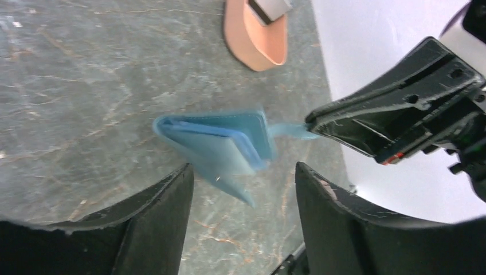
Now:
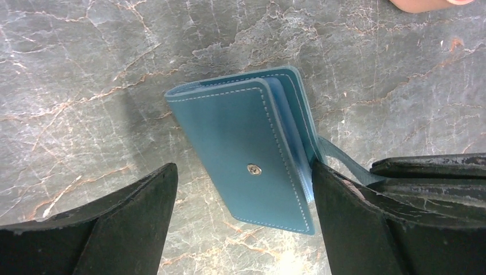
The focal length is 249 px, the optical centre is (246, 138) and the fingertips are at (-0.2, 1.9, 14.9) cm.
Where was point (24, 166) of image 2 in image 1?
[36, 198]
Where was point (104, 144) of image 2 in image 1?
[101, 170]
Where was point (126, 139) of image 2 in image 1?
[118, 163]
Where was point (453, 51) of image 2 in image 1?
[282, 91]
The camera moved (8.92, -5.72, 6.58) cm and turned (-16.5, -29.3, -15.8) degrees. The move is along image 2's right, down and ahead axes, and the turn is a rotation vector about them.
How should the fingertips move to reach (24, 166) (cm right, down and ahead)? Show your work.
Same point in image 1: (36, 198)
Lens distortion: small
With the camera's turn undone = (36, 198) rotated by (16.5, 29.3, 15.8) degrees = (200, 89)
Parallax in x = 200 - 24 = 176 px
Pixels from centre = 200 - 246 = -46 px
Depth = (focal length * move right - pixels from centre * move ahead) / parallax = (249 * 8.92 - (-46) * 6.58) / 176 = (2221.08 - (-302.68)) / 176 = 2523.76 / 176 = 14.3 cm
Right of the camera ≈ -13.0 cm
Down from the camera ≈ 1.6 cm
Offset = (right, down, depth) - fingertips = (-13.0, 1.6, 14.3) - (-0.2, 1.9, 14.9) = (-12.8, -0.3, -0.6) cm
Is that point where the fingertips would close? no
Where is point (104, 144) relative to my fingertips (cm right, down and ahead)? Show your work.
Same point in image 1: (101, 170)
Lens distortion: small
With the camera's turn undone = (101, 170) rotated by (16.5, 29.3, 15.8) degrees = (247, 78)
Parallax in x = 247 - 104 = 143 px
Pixels from centre = 247 - 246 = 1 px
Depth = (focal length * move right - pixels from centre * move ahead) / parallax = (249 * 8.92 - 1 * 6.58) / 143 = (2221.08 - 6.58) / 143 = 2214.5 / 143 = 15.5 cm
Right of the camera ≈ -9.0 cm
Down from the camera ≈ 0.4 cm
Offset = (right, down, depth) - fingertips = (-9.0, 0.4, 15.5) - (-0.2, 1.9, 14.9) = (-8.8, -1.5, 0.6) cm
Is that point where the fingertips would close? no
